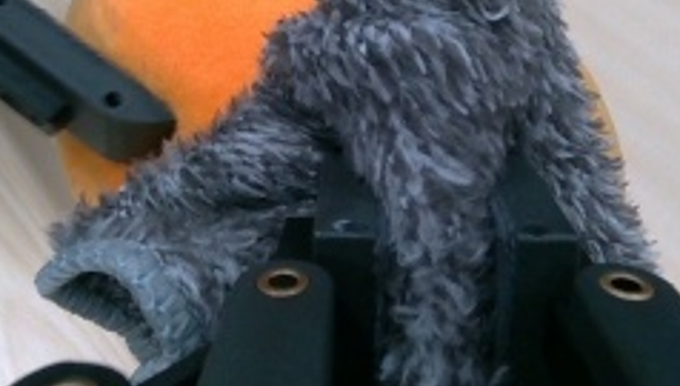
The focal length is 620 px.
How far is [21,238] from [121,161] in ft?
0.395

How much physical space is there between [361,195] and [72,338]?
15.0 cm

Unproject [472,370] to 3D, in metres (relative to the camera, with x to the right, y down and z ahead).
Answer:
(0.016, 0.022, 0.078)

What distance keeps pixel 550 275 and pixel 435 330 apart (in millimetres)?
15

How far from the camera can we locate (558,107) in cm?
9.1

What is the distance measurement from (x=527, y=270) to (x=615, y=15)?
0.284 metres

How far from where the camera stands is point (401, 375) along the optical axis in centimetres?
7.7

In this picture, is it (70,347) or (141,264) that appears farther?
(70,347)

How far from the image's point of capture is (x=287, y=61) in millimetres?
88

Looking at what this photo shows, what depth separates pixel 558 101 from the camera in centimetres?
9.1

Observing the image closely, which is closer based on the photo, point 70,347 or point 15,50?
point 15,50

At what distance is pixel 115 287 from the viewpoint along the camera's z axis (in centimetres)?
9.3

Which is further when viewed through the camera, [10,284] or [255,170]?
[10,284]

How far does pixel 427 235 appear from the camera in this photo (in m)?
0.079

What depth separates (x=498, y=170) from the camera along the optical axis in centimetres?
8.5

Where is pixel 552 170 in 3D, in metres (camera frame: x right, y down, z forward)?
(0.032, -0.004, 0.093)

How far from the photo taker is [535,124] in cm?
9.1

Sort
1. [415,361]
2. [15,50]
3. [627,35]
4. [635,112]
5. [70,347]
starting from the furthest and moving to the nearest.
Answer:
[627,35], [635,112], [70,347], [15,50], [415,361]

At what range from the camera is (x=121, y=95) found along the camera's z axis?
0.111 m

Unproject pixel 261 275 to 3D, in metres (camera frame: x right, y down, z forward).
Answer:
(-0.009, 0.009, 0.071)

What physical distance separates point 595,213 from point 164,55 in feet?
0.268

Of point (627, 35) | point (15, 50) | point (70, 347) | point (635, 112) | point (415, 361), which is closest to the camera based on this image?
point (415, 361)
